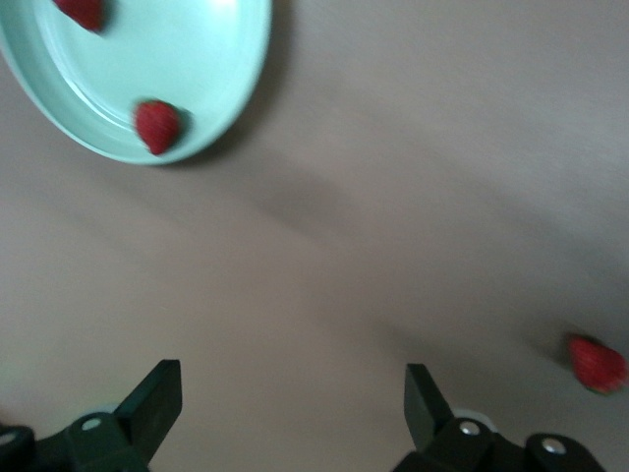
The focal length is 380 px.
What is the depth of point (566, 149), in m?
0.23
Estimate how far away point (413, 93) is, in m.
0.24
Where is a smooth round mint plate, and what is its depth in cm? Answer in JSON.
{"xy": [191, 54], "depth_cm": 25.4}
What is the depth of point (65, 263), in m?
0.35
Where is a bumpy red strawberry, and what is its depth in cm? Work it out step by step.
Position in the image: (600, 366)
Opposite edges: (585, 386), (604, 346)
Apparent span = sqrt((604 - 585)^2 + (386 - 346)^2) = 44 px
Actual span ≈ 3.0 cm
Distance from the camera = focal length * actual span / apparent span = 380 * 3.0 / 44 = 25.9 cm
